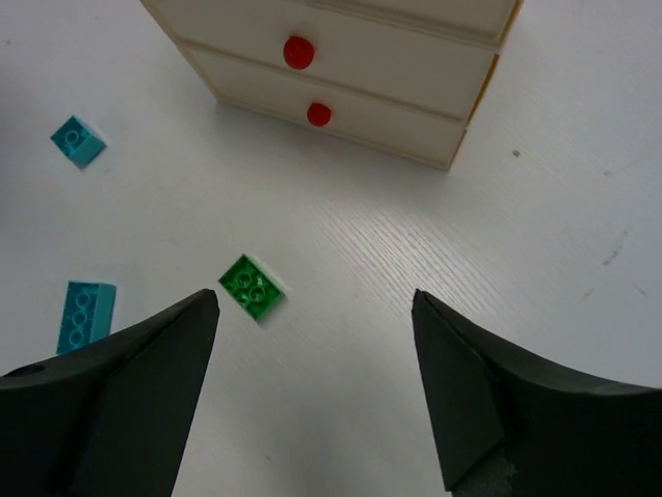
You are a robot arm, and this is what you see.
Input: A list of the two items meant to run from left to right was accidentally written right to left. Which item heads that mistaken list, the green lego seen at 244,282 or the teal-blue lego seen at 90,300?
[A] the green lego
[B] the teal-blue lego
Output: A
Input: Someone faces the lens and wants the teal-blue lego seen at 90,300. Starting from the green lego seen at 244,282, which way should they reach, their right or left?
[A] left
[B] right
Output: B
